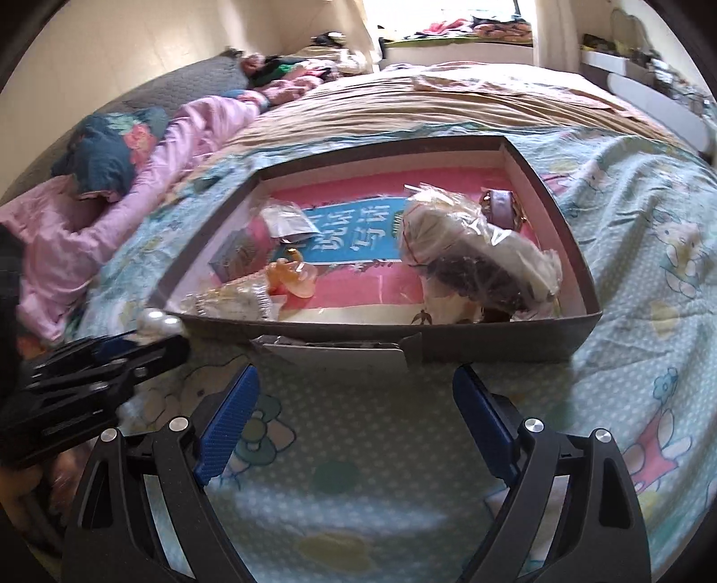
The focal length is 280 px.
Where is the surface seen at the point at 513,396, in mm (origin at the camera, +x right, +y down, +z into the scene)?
(77, 49, 113)

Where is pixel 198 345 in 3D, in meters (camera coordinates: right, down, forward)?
(-0.123, 0.039, 0.187)

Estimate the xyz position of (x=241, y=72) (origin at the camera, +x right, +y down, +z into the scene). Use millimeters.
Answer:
(-864, -1679, 1429)

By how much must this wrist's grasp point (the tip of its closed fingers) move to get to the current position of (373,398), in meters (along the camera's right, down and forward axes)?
(0.007, 0.016, 0.004)

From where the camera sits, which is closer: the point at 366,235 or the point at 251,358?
the point at 251,358

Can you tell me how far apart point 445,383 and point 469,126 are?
0.376 meters

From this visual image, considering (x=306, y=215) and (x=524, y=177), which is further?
(x=306, y=215)

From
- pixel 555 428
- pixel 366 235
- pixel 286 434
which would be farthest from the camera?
pixel 366 235

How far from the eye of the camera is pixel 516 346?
0.361ft

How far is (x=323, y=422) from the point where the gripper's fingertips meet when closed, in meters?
0.034

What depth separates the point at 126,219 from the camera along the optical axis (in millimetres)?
444

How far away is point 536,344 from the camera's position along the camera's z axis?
10.6 centimetres

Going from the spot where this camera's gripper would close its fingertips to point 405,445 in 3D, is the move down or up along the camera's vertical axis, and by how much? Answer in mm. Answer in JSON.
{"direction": "down", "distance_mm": 33}

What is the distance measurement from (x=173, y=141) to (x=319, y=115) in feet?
1.497

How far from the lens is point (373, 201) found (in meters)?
0.244

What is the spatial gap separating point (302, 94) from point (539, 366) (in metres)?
1.584

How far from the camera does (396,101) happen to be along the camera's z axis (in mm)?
557

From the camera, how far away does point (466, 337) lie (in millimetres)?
109

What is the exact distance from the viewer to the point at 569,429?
0.291 feet

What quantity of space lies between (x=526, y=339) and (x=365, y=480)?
9.6 cm

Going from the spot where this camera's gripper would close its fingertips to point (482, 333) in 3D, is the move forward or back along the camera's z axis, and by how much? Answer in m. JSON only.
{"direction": "back", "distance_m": 0.024}

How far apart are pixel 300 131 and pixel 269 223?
1.571 ft

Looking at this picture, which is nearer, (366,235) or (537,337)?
(537,337)

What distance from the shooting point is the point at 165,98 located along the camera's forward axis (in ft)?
3.305

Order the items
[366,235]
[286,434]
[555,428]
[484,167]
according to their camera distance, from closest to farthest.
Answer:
[555,428] → [286,434] → [366,235] → [484,167]

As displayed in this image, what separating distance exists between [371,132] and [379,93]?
0.469 metres

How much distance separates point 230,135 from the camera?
34.32 inches
